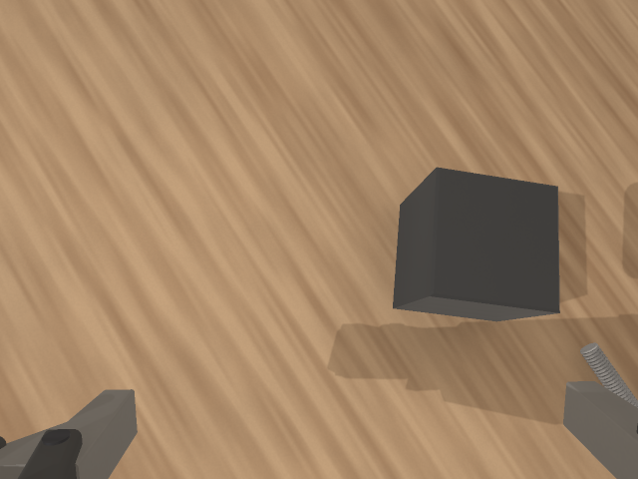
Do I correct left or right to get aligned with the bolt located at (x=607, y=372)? right
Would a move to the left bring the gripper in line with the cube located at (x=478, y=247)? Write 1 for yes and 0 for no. 0
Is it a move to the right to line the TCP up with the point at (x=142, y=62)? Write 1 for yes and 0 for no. 0
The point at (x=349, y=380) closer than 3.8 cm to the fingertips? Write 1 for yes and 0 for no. 0
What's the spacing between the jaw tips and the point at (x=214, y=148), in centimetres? ~13.4 cm
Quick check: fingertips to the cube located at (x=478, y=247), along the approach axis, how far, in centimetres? ~5.4 cm
